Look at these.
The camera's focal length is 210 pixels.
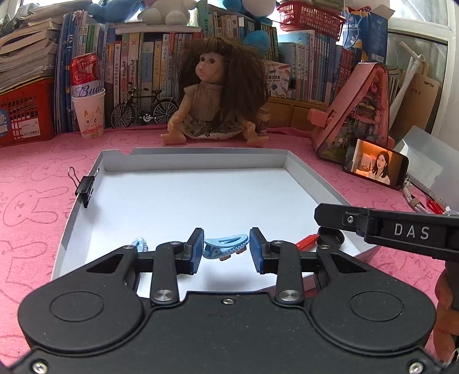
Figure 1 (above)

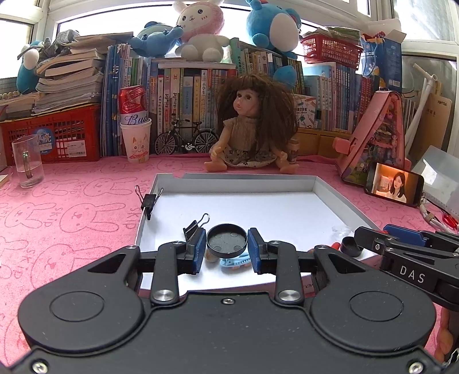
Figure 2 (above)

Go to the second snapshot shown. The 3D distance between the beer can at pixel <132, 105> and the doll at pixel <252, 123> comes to 27cm.
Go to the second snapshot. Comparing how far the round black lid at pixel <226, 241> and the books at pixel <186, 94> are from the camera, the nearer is the round black lid.
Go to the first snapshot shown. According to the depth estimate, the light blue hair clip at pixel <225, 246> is 15cm from the camera.
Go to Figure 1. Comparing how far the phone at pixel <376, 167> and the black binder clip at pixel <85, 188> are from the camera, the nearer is the black binder clip.
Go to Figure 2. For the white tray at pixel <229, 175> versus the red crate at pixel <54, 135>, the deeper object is the red crate.
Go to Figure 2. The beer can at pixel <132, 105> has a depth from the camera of 41cm.
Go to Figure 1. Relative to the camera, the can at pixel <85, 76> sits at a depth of 31cm.
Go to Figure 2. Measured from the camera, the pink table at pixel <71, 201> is 29cm away.
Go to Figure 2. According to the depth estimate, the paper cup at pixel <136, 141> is 45cm from the camera.
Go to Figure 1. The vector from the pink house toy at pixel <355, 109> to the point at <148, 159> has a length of 41cm.
